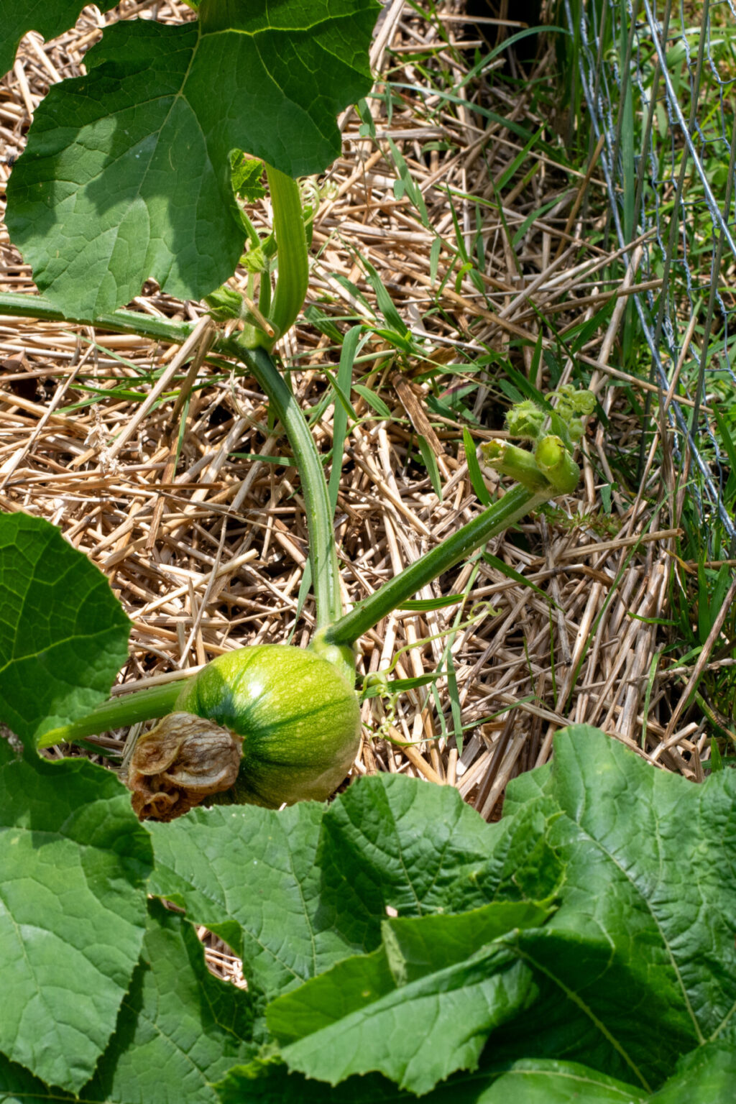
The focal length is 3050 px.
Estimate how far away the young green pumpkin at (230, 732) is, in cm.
166.4
